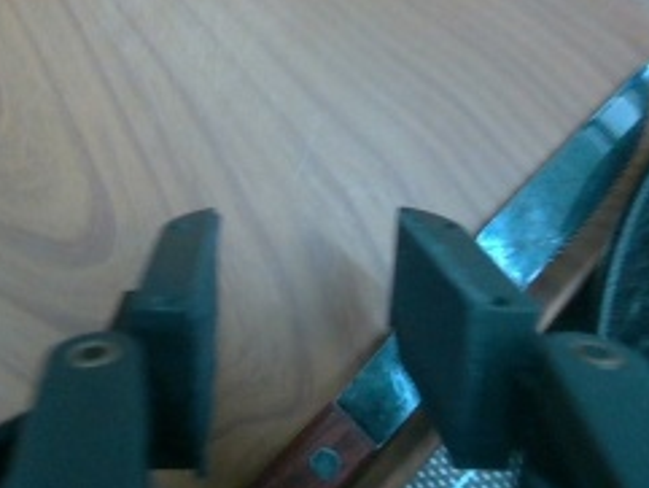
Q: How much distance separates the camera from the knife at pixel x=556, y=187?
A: roughly 13.9 cm
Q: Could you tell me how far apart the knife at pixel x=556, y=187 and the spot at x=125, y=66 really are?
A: roughly 10.6 cm
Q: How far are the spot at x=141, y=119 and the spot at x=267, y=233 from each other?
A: roughly 4.2 cm
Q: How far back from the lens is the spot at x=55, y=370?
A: roughly 6.4 cm
